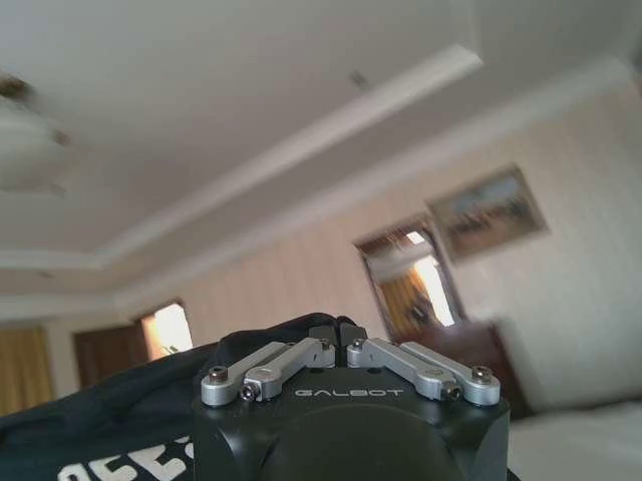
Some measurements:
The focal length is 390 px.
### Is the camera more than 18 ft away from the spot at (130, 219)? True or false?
false

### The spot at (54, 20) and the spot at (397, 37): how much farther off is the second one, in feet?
about 2.3 ft

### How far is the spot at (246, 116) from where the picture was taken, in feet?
about 8.3 ft

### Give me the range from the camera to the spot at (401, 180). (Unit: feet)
about 12.0 ft

